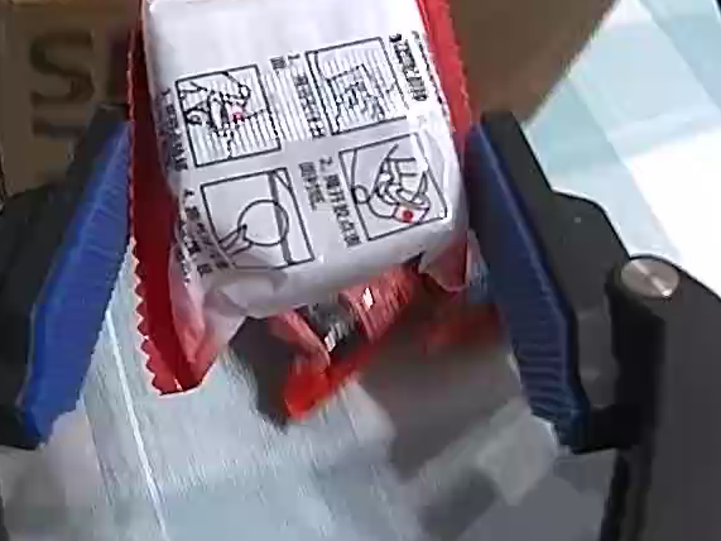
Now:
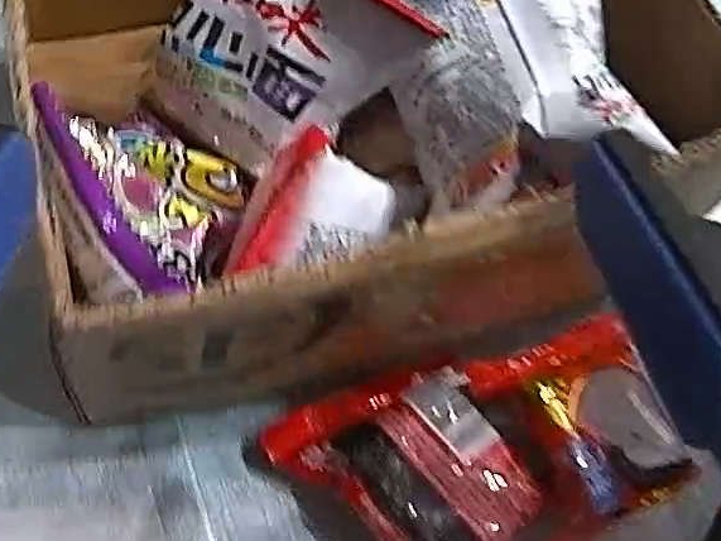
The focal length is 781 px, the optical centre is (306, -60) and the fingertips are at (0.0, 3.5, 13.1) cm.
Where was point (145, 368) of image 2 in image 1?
[59, 91]
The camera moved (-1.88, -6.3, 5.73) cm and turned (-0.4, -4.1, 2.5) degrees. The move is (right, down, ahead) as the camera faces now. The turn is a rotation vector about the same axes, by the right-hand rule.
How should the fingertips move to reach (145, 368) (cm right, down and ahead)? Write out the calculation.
In image 1: (59, 91)
Lens distortion: too large to triangulate
Estimated depth ≈ 16.9 cm
Right of the camera ≈ -4.0 cm
Down from the camera ≈ 10.6 cm
Offset = (right, down, depth) - fingertips = (-4.0, 10.6, 16.9) - (0.0, 3.5, 13.1) = (-4.0, 7.1, 3.8) cm
Between the fingers? no
